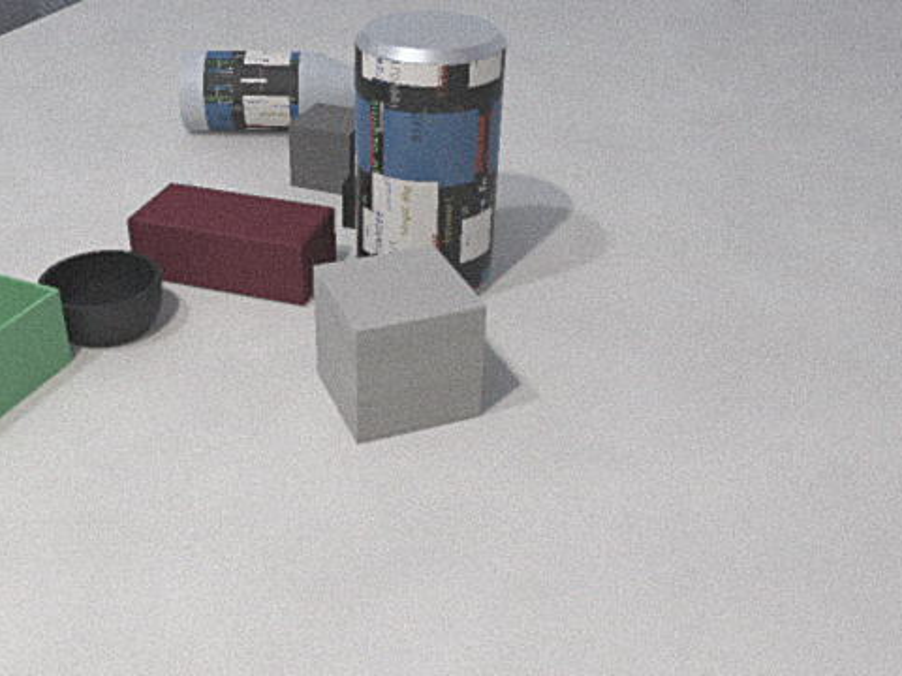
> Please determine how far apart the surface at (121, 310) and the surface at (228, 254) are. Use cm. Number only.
6.3
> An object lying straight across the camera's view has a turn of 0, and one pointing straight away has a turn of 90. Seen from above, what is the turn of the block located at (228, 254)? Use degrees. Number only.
15
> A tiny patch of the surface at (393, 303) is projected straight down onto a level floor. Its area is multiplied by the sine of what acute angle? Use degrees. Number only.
90
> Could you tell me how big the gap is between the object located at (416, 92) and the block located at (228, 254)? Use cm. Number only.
1.1
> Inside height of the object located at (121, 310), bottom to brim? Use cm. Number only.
1.8
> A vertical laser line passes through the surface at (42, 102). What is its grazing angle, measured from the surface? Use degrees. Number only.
90
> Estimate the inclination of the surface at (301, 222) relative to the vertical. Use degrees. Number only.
89
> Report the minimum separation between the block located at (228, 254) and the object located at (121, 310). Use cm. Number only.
1.5
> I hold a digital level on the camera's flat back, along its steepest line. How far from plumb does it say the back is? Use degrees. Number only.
33
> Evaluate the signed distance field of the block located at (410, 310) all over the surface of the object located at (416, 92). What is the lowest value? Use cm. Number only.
3.4
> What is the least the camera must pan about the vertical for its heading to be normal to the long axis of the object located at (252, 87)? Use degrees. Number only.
2
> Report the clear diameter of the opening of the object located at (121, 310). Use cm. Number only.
4.8
